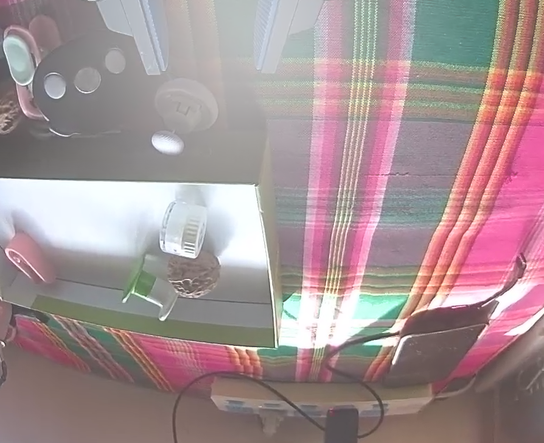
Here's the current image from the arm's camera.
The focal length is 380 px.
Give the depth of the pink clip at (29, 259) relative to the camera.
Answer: Roughly 23.8 centimeters from the viewpoint.
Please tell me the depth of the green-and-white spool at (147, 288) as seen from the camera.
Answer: Roughly 22.5 centimeters.
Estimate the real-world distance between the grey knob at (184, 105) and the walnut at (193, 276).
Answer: Approximately 10.4 centimeters.
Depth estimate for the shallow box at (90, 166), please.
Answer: I'd say 14.7 centimeters.
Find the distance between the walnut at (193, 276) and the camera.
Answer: Approximately 20.6 centimeters.
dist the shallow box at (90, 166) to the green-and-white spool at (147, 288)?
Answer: That's roughly 10.2 centimeters.
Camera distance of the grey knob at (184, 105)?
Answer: Roughly 13.3 centimeters from the viewpoint.
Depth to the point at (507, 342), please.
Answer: Somewhere near 31.8 centimeters.
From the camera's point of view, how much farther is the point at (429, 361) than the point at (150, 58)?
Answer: My estimate is 21.5 centimeters.
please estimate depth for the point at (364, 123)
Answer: I'd estimate 15.4 centimeters.
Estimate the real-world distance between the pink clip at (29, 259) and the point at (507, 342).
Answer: approx 44.1 centimeters
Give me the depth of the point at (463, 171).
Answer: Somewhere near 16.8 centimeters.
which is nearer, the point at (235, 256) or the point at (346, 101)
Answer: That would be the point at (346, 101).
